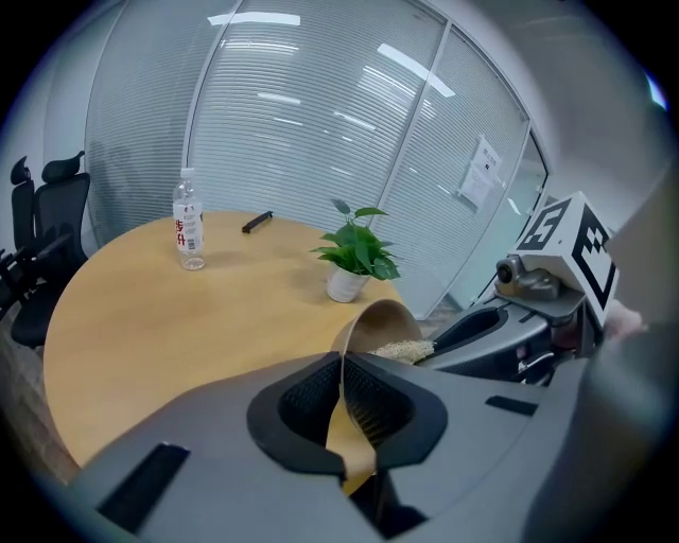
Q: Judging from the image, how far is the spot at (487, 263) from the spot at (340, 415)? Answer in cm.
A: 194.2cm
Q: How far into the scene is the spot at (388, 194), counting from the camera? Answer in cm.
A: 85.7cm
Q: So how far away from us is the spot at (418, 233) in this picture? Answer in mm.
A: 1014mm
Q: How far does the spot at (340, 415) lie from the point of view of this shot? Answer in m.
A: 0.188m
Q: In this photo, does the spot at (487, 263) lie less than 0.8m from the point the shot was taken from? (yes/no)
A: No
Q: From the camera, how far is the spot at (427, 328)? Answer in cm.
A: 148.3cm
